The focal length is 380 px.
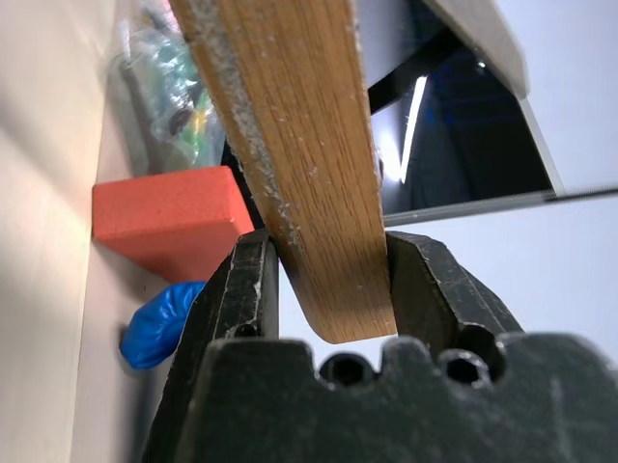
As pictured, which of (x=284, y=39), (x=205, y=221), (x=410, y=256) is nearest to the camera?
(x=284, y=39)

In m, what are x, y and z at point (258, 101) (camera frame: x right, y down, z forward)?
(-0.008, -0.023, 0.067)

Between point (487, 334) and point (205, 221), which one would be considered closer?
point (487, 334)

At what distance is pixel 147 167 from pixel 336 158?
11.10 inches

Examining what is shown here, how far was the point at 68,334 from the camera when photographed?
8.09 inches

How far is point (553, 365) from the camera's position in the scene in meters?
0.061

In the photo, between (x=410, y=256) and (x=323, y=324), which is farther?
(x=323, y=324)

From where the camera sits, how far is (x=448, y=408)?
53 millimetres

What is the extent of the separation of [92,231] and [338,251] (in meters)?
0.212

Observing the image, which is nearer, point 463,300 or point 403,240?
point 463,300

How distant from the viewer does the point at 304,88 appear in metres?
0.067

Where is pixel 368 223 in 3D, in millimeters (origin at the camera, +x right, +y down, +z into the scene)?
(14, -2, 85)

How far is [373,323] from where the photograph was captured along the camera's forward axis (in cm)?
11.1

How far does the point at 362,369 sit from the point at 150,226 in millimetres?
215

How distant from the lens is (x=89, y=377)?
21.7 centimetres

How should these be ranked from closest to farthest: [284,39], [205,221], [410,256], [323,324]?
[284,39]
[410,256]
[323,324]
[205,221]

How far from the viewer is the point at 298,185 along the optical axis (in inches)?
3.04

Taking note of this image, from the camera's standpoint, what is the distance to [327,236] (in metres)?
0.087

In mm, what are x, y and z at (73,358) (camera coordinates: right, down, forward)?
(-126, 70, 207)

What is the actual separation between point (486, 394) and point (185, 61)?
35.5cm

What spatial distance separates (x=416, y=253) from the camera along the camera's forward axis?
0.082 meters

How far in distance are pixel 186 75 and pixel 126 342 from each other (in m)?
0.228

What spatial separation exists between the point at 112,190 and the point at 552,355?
263mm
